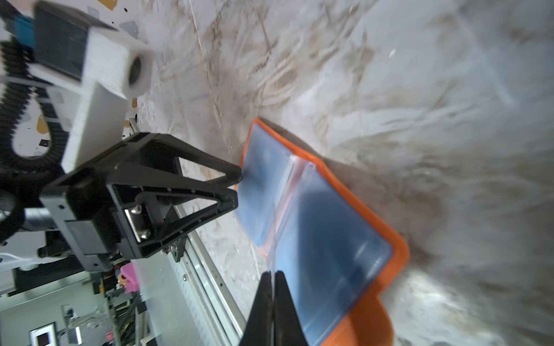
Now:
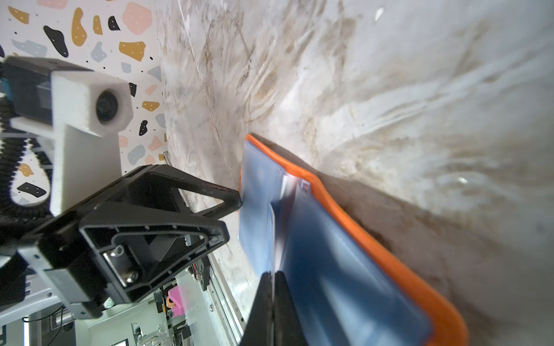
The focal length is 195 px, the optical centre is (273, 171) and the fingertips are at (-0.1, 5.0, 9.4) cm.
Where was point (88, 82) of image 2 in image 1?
[128, 45]
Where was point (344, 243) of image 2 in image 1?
[344, 210]
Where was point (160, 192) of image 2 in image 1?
[164, 160]
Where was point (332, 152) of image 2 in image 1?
[339, 145]
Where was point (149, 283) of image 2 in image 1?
[161, 240]
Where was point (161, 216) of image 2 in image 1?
[182, 180]
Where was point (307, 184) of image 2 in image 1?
[314, 166]
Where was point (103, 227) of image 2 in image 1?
[130, 185]
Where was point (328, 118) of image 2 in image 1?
[340, 119]
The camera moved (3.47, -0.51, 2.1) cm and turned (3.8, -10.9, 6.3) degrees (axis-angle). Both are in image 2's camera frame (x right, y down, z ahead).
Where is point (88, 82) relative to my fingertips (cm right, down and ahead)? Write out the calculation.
Same point in image 1: (128, 45)
Lens distortion: small
With the camera's turn undone = (128, 45) rotated by (-3.8, 10.9, -6.3) degrees = (173, 87)
Shift in x = 173 - 88 = 85 px
Pixels from centre = 173 - 273 = -100 px
Depth = (focal length × move right - pixels from centre × move ahead) / shift = (195 × 3.47 - (-100) × 2.1) / 85 = (676.65 - (-210)) / 85 = 886.65 / 85 = 10.4 cm
Right of the camera ≈ -10.0 cm
Down from the camera ≈ -4.5 cm
Offset = (right, down, depth) - fingertips = (-10.0, -4.5, 10.4) - (-0.1, 5.0, 9.4) = (-9.9, -9.5, 1.0) cm
Between the fingers? no
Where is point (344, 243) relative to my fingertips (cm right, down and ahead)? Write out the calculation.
Same point in image 1: (344, 210)
Lens distortion: small
With the camera's turn undone = (344, 210) rotated by (-3.8, 10.9, -6.3) degrees = (396, 217)
Shift in x = 396 - 344 = 52 px
Pixels from centre = 396 - 273 = 123 px
Depth = (focal length × move right - pixels from centre × move ahead) / shift = (195 × 3.47 - 123 × 2.1) / 52 = (676.65 - 258.3) / 52 = 418.35 / 52 = 8.0 cm
Right of the camera ≈ 2.9 cm
Down from the camera ≈ 2.8 cm
Offset = (right, down, depth) - fingertips = (2.9, 2.8, 8.0) - (-0.1, 5.0, 9.4) = (3.0, -2.2, -1.4) cm
Between the fingers? no
